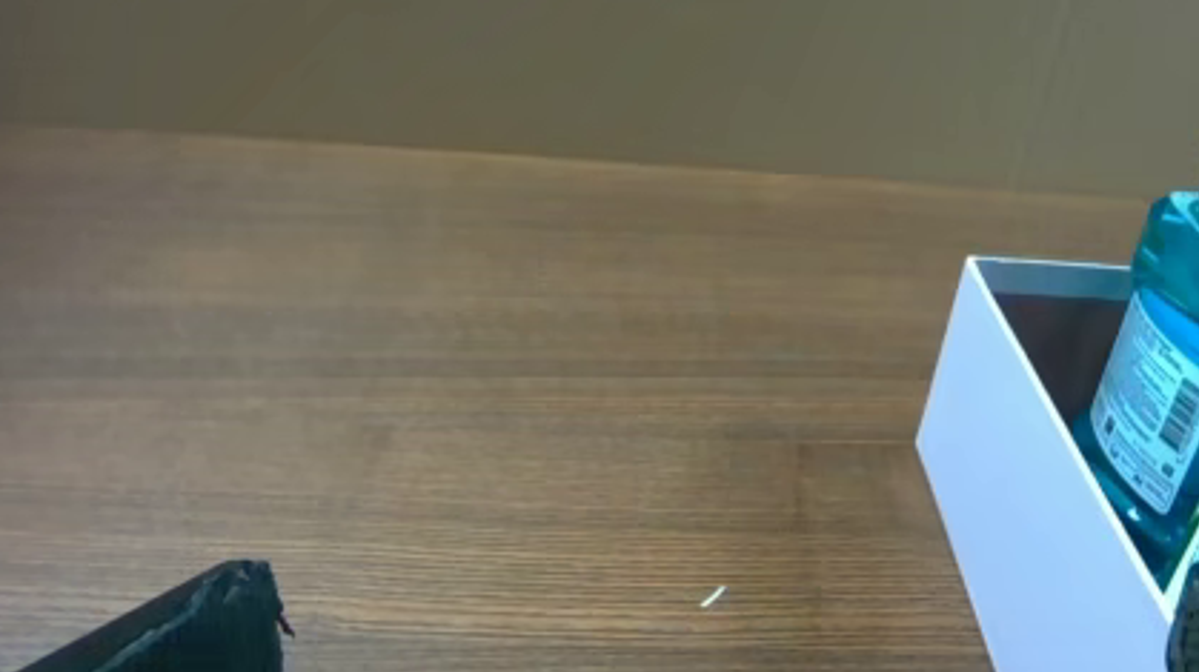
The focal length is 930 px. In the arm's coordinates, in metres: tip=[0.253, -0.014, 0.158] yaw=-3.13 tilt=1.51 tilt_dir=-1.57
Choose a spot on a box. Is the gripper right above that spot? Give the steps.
Box: at (1045, 476)
Where the gripper would land: below the image
Offset right in the image ≈ 0.105 m
Offset up in the image ≈ 0.142 m
Image right, in the arm's axes = (cos(yaw), sin(yaw)) = (cos(-3.13), sin(-3.13)) = (-1.000, -0.012)
Image up, in the arm's axes = (-sin(yaw), cos(yaw)) = (0.012, -1.000)
Move = offset right × image right + offset up × image up = 0.105 × (-1.000, -0.012) + 0.142 × (0.012, -1.000) = (-0.103, -0.143) m
New position = tip + move = (0.253, -0.014) + (-0.103, -0.143) = (0.150, -0.157) m
Distance to move = √((-0.103)² + (-0.143)²) = 0.176 m
Lined up (within 0.02 m)? 0.176 ≥ 0.02, so no
